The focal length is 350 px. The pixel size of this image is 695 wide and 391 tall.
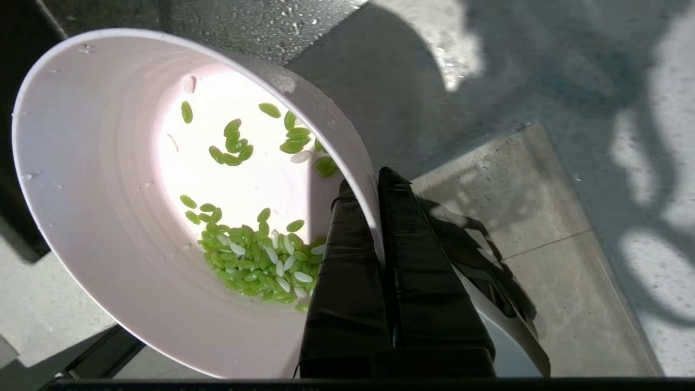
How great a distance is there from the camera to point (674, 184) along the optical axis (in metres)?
0.181

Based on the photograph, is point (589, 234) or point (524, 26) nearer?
point (524, 26)

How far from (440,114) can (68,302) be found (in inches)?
16.40

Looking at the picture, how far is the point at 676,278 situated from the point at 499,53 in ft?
0.505

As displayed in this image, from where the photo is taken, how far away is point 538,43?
16.6cm

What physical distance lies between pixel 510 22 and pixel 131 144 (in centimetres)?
18.3

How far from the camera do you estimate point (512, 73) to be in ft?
0.575

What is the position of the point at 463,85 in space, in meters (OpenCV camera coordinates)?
(0.062, -0.060, 0.186)

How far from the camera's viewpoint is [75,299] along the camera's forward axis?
36.1 cm

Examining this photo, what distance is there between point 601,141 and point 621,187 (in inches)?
1.10

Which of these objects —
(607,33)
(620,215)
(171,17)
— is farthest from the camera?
(171,17)

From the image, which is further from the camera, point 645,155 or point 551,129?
point 551,129

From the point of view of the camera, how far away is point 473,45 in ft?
0.582

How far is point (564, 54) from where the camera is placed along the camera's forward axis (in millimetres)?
165

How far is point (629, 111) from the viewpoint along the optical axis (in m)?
0.165

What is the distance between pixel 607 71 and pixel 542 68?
31 millimetres

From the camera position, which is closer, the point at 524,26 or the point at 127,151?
the point at 127,151

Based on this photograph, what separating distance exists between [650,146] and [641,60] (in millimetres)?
44

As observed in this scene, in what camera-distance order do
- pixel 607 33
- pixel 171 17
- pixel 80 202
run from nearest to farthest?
pixel 80 202 < pixel 607 33 < pixel 171 17

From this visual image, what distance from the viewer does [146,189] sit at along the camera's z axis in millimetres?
149

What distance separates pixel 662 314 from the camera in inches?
7.78

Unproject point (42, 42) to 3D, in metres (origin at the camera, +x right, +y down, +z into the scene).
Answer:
(-0.426, -0.219, 0.487)

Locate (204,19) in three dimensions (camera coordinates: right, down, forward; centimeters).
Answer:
(-17.7, -22.1, 42.9)
